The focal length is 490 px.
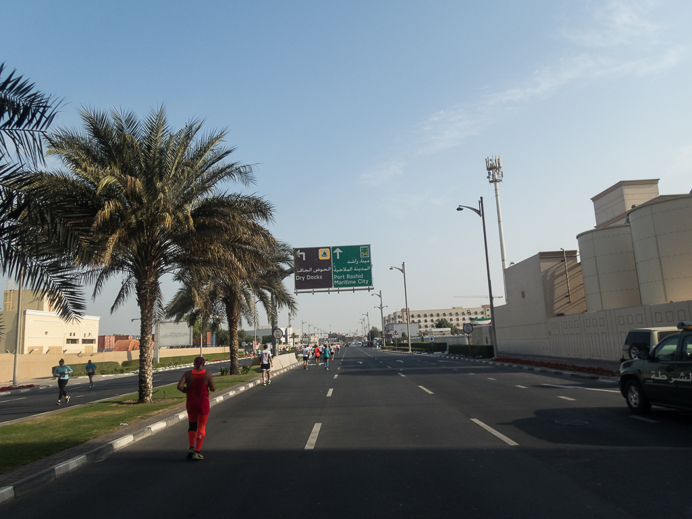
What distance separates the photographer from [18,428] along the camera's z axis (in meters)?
11.3

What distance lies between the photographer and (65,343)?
62.5 m

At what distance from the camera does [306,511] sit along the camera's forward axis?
5.14 m

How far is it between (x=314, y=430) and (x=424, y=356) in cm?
4265

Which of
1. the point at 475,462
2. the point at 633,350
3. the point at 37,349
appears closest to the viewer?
the point at 475,462

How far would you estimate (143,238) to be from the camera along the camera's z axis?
14398 mm

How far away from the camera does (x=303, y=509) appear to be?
5207 mm

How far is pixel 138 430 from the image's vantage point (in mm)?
10141

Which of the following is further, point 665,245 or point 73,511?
point 665,245

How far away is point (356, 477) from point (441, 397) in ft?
28.2

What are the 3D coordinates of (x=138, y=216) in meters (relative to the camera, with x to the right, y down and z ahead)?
(-6.02, -1.26, 14.12)

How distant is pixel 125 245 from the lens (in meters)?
14.6

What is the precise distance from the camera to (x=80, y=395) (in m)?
22.5

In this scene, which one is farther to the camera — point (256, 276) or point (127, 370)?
point (127, 370)

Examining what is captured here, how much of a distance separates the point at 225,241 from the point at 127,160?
379 centimetres

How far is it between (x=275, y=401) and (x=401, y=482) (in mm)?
9713

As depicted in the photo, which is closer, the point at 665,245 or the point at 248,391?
the point at 248,391

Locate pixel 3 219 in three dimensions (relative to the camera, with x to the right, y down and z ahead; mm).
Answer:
(-5586, -650, 7930)

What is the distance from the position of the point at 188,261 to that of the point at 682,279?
23882 mm

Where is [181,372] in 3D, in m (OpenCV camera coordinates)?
(-13.93, 9.54, 41.09)

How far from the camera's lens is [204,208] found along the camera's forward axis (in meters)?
15.4

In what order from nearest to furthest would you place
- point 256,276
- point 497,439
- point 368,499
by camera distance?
1. point 368,499
2. point 497,439
3. point 256,276

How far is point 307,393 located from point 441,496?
12005 millimetres
